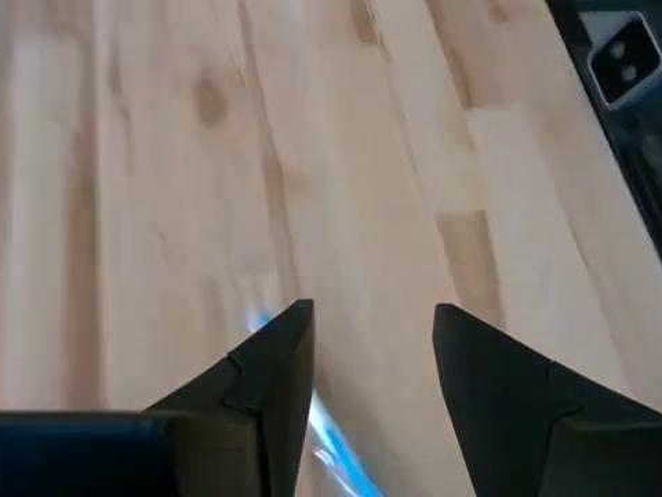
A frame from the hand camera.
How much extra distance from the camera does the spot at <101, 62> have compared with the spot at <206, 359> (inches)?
2.0 inches
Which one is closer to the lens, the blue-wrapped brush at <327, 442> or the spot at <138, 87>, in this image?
the blue-wrapped brush at <327, 442>
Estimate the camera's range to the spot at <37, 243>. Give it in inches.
8.8 inches
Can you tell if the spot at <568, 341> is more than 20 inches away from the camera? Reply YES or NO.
NO
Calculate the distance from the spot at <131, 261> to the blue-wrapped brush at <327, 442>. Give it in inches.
5.2 inches
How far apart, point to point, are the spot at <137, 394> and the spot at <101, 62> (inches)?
7.6 inches
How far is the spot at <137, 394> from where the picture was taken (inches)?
8.1 inches
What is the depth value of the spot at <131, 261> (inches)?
8.9 inches
